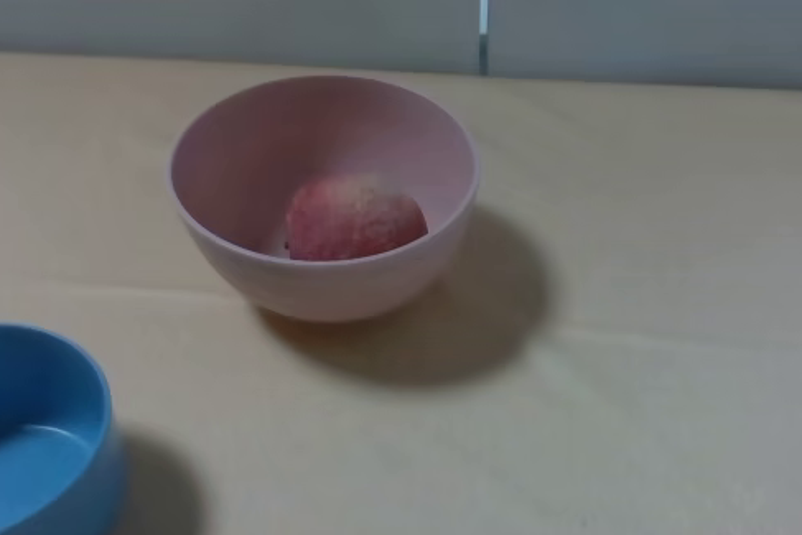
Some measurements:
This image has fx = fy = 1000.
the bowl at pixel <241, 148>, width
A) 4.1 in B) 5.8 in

B

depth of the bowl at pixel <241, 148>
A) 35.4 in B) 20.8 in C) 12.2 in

B

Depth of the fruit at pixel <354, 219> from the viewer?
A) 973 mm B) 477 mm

B

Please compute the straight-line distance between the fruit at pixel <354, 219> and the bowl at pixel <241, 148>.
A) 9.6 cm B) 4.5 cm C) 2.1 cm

A

